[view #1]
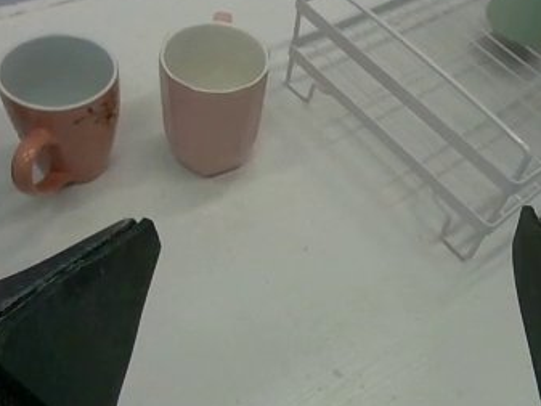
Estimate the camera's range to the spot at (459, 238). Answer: 0.535 metres
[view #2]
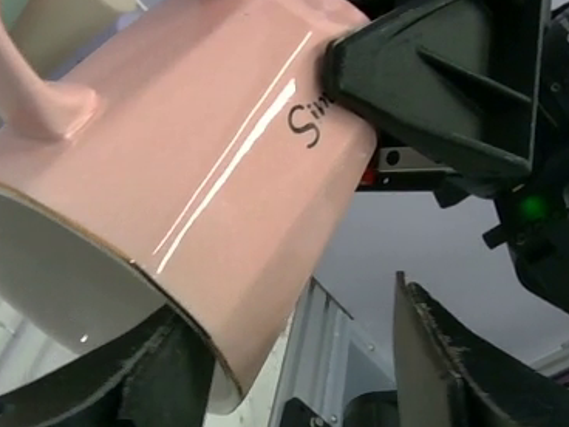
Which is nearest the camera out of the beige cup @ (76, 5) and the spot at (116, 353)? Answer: the spot at (116, 353)
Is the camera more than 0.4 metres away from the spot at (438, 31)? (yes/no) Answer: no
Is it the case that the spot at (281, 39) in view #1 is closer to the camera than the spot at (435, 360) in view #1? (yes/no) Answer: no
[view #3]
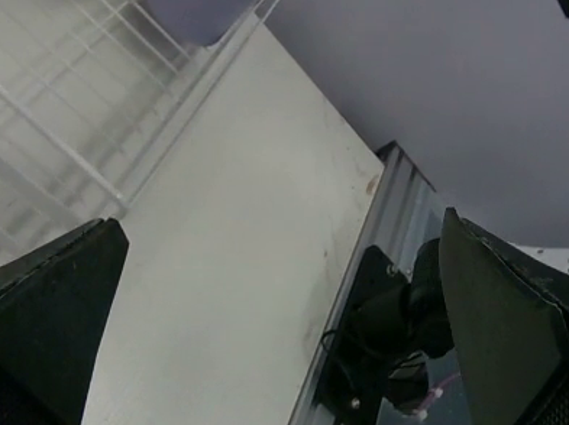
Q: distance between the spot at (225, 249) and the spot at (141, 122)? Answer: 0.133 metres
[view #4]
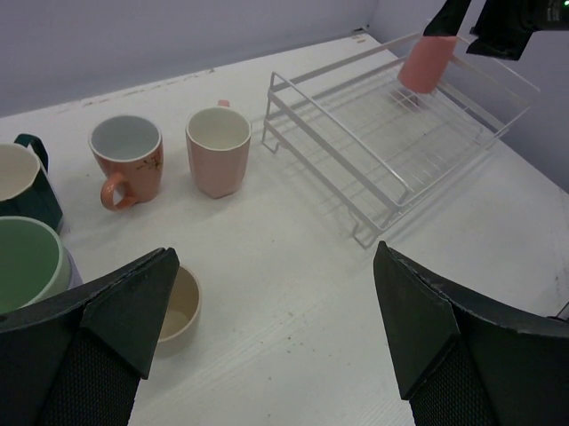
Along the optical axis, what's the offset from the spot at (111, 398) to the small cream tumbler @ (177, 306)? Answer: 0.294 metres
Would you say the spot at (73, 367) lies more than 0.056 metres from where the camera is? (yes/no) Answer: yes
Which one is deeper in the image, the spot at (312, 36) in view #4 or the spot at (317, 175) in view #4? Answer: the spot at (312, 36) in view #4
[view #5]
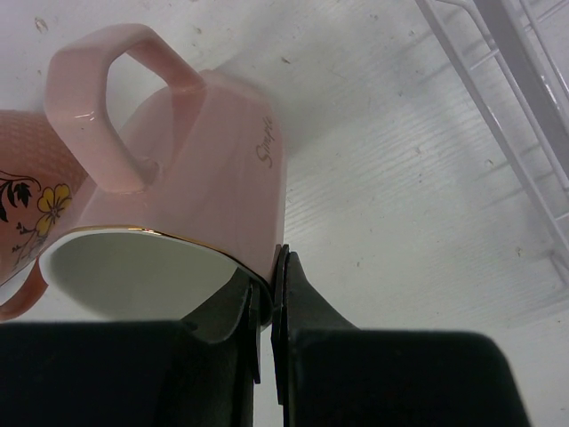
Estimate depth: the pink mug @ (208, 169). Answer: 0.113 metres
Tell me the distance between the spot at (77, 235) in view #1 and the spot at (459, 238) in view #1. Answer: 0.312 metres
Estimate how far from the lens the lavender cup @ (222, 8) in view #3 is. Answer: 0.466 metres
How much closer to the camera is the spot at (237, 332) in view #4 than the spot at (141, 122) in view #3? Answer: 0.081 metres
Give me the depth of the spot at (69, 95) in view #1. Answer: 0.509 metres
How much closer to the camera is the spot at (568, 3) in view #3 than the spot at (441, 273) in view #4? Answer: 0.204 metres
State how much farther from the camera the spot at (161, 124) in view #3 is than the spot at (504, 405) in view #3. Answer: 0.394 metres
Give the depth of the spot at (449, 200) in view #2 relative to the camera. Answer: 0.336 metres
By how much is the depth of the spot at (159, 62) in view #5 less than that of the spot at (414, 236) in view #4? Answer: 0.417 metres
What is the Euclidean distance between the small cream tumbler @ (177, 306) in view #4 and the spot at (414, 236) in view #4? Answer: 0.358 metres
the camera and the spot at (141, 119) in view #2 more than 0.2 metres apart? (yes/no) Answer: no
